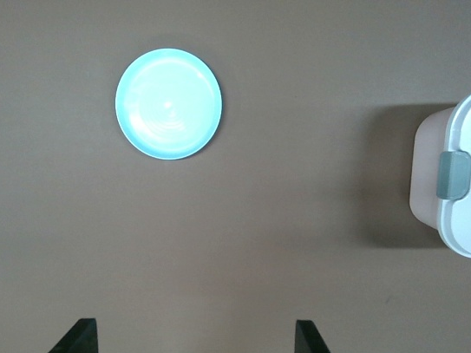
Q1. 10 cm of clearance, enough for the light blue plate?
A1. No.

